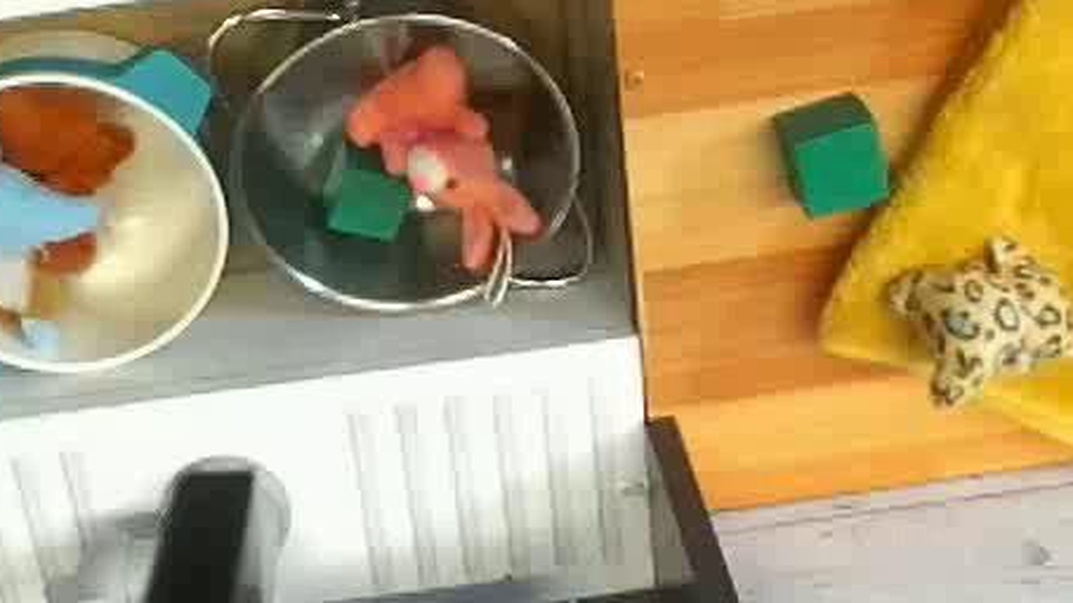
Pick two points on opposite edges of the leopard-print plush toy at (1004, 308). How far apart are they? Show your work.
True size ≈ 5.0 cm
Opposite edges: (928, 341), (1060, 285)
Size in pixels = sqrt((1060 - 928)^2 + (341 - 285)^2) = 143 px
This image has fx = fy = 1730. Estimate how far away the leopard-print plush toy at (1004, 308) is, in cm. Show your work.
Depth = focal length * true size / size in pixels = 1730 * 5.0 / 143 = 60.5 cm
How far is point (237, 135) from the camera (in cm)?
63.1
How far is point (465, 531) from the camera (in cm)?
67.6
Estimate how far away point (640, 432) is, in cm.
66.0
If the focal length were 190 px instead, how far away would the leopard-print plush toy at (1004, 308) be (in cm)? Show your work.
Depth = focal length * true size / size in pixels = 190 * 5.0 / 143 = 6.6 cm
